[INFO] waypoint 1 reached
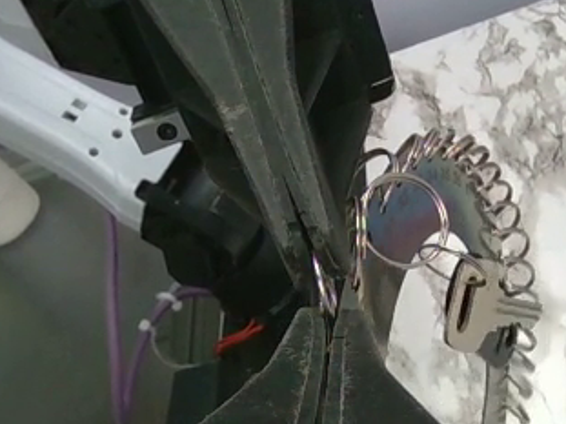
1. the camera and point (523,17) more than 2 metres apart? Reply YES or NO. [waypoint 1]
NO
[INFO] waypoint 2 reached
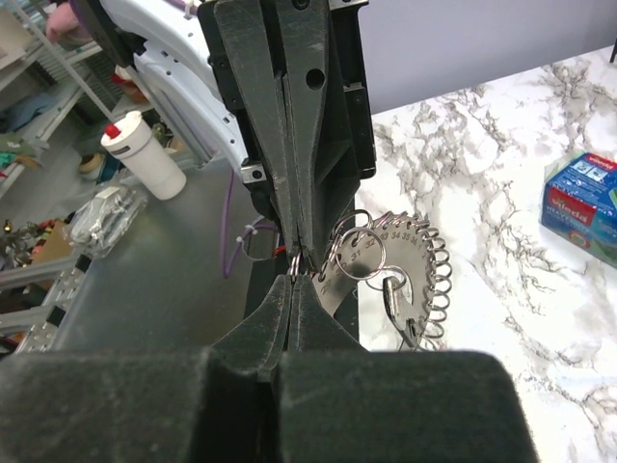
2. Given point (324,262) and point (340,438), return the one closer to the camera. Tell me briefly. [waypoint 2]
The nearer to the camera, of point (324,262) and point (340,438), is point (340,438).
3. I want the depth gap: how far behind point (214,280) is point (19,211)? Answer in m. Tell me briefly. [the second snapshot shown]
Point (19,211) is more remote from the camera than point (214,280) by 1.542 metres.
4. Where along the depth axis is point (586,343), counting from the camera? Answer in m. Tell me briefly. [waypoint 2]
From where the picture was taken, point (586,343) is about 0.362 metres away.
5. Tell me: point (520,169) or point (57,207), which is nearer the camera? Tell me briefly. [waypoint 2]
Between point (520,169) and point (57,207), the one closer to the camera is point (520,169).
